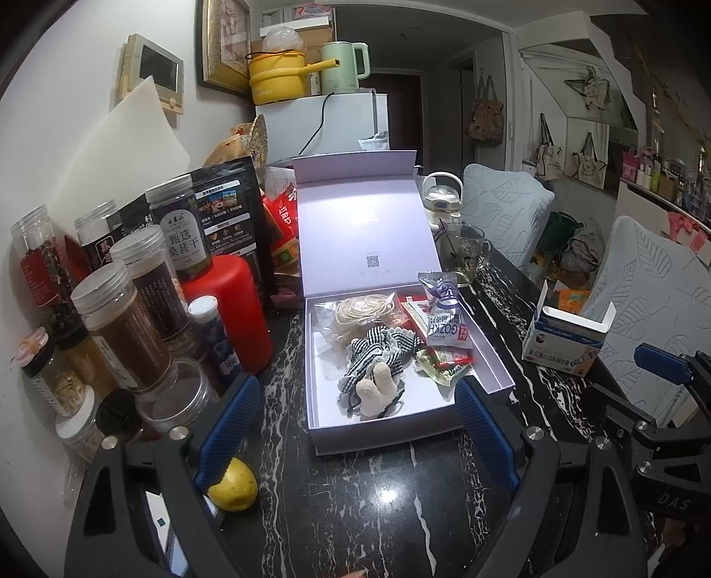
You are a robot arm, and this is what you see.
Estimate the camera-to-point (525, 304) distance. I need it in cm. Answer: About 45.2 cm.
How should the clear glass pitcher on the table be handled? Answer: Gently, by its handle
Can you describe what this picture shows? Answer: A black marble-patterned table holds an open pale purple box with a soft toy and packets inside, with jars crowded on the left and patterned chairs on the right.
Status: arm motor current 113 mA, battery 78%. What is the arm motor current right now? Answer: The arm motor current is 113 mA.
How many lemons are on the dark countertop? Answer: Just one
